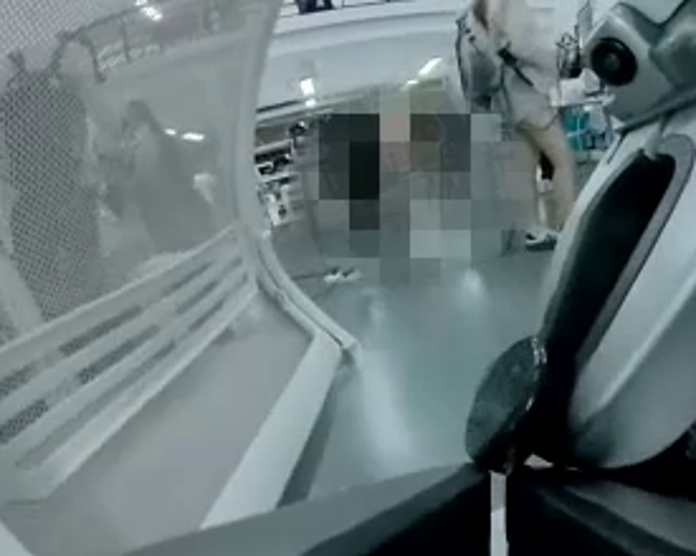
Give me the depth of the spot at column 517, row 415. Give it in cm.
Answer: 9.3 centimetres
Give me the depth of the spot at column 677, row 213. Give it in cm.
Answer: 7.3 centimetres
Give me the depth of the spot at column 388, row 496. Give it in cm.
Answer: 6.9 centimetres
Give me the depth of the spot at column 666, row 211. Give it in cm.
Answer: 7.7 centimetres
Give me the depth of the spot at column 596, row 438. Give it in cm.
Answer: 7.9 centimetres
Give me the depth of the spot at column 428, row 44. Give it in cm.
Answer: 493.5 centimetres
